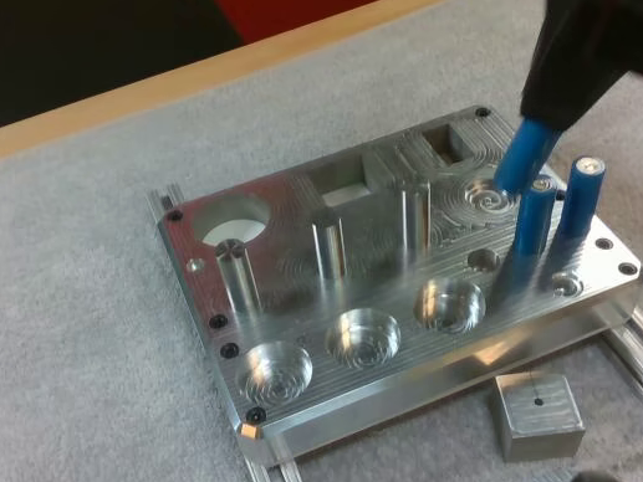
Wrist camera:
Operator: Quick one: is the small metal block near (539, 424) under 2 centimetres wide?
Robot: no
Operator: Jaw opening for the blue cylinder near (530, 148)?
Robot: 1.6 centimetres
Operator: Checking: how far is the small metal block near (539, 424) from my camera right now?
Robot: 40.2 centimetres
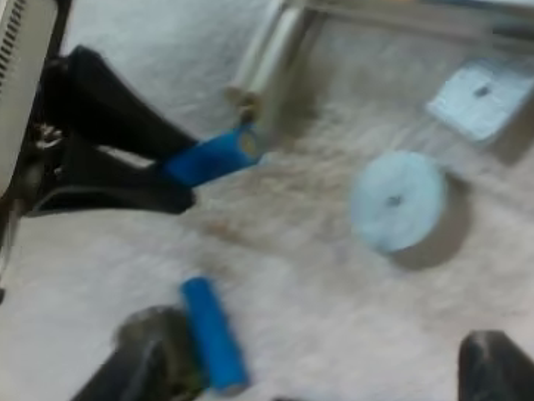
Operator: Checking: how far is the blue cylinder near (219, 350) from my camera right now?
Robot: 45.2 centimetres
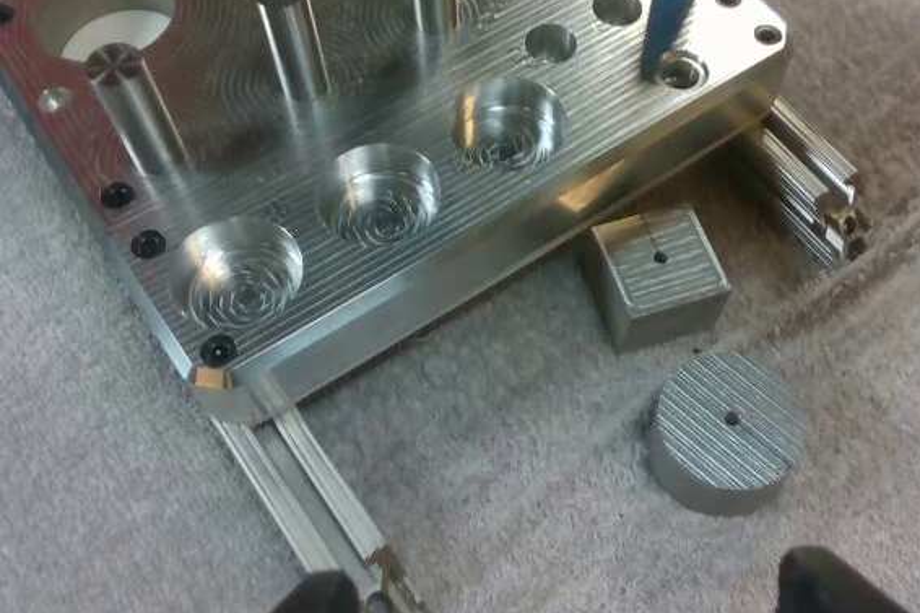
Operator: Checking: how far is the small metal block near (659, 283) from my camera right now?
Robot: 34.6 centimetres
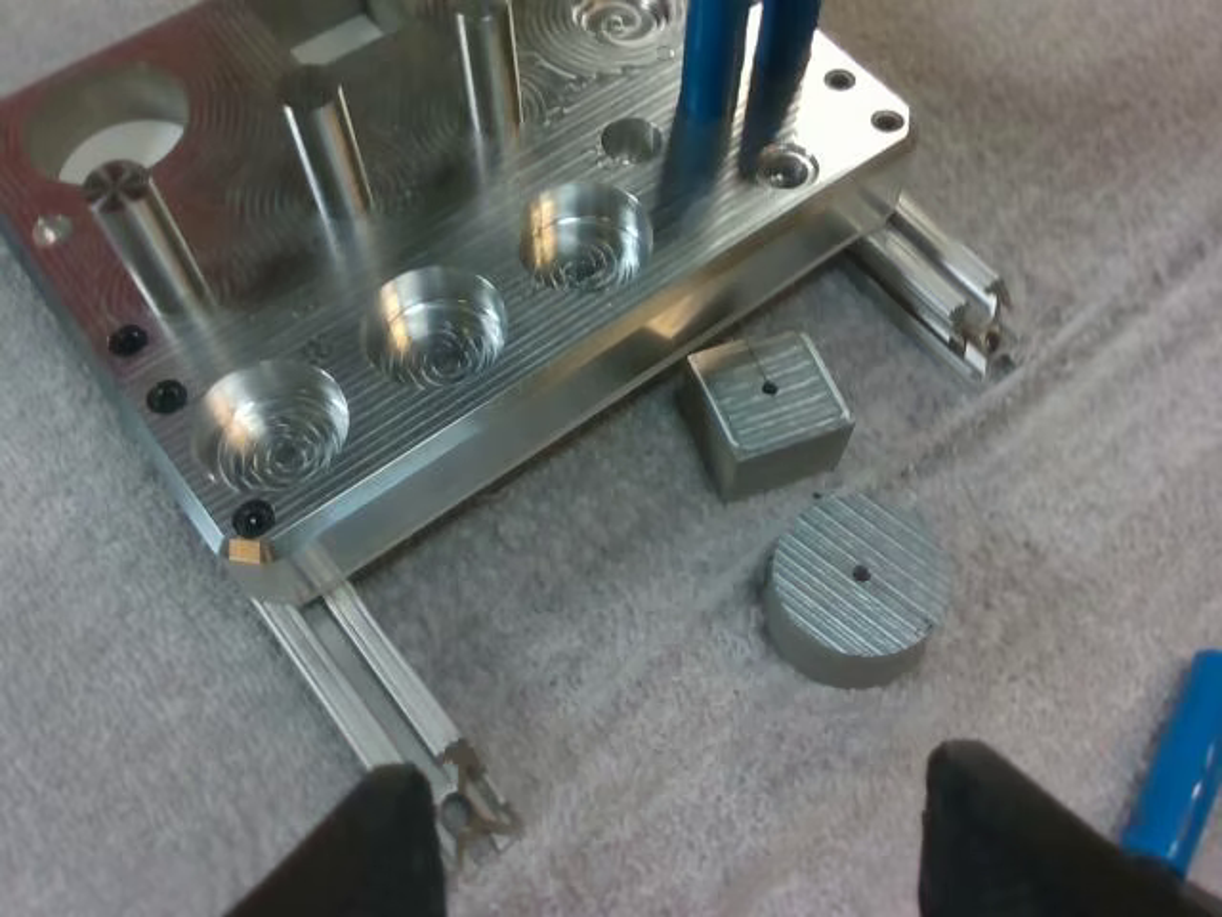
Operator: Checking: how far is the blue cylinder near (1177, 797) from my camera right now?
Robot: 30.9 centimetres
